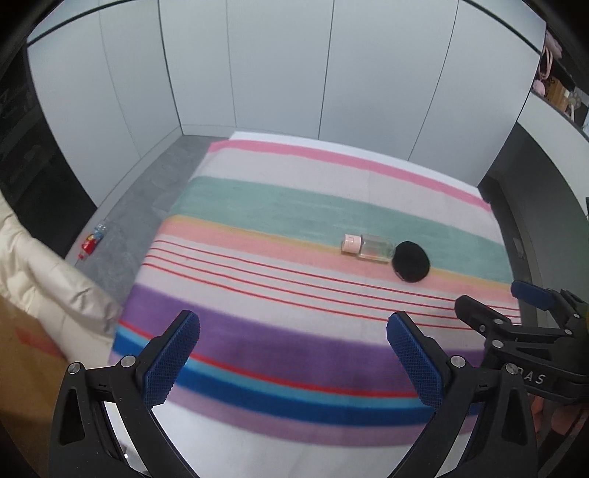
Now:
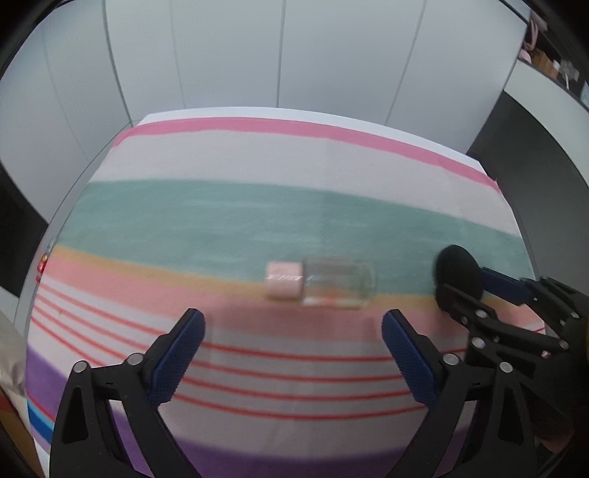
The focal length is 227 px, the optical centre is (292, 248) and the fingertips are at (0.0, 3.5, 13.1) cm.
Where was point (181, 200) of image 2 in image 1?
[284, 199]
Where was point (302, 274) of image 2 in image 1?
[361, 242]
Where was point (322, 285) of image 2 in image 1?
[369, 249]
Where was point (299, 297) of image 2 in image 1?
[358, 253]
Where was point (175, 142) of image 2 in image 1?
[269, 160]
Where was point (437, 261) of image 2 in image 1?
[432, 248]
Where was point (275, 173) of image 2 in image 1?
[340, 190]
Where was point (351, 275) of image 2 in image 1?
[383, 246]
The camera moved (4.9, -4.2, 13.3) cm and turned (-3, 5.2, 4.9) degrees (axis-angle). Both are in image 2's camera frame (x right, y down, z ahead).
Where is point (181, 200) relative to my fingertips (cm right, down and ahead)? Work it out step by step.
Same point in image 1: (284, 199)
Lens distortion: too large to triangulate
Depth ≈ 16.8 cm
Right of the camera ≈ -9.2 cm
Down from the camera ≈ -3.9 cm
Offset = (right, down, depth) - fingertips = (-9.2, -3.9, 16.8) - (0.0, 3.5, 13.1) = (-9.2, -7.4, 3.7) cm
Is that point where the fingertips would close? no
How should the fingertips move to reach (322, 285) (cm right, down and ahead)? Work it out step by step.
Same point in image 1: (369, 249)
Lens distortion: small
Corrected for the turn = (369, 249) rotated by (3, -5.2, -4.9) degrees = (346, 232)
Shift in y = 232 - 285 = -53 px
Pixels from centre = 232 - 248 = -16 px
Depth = (focal length * move down - pixels from centre * move ahead) / shift = (227 * (-4.2) - (-16) * 13.3) / (-53) = (-953.4 - (-212.8)) / (-53) = -740.6 / (-53) = 14.0 cm
Right of the camera = (x - centre x) * depth / focal length = (322 - 292) * 14.0 / 227 = 1.9 cm
Down from the camera = (y - centre y) * depth / focal length = (285 - 248) * 14.0 / 227 = 2.3 cm
Offset = (right, down, depth) - fingertips = (1.9, 2.3, 14.0) - (0.0, 3.5, 13.1) = (1.9, -1.2, 0.9) cm
Is that point where the fingertips would close? maybe
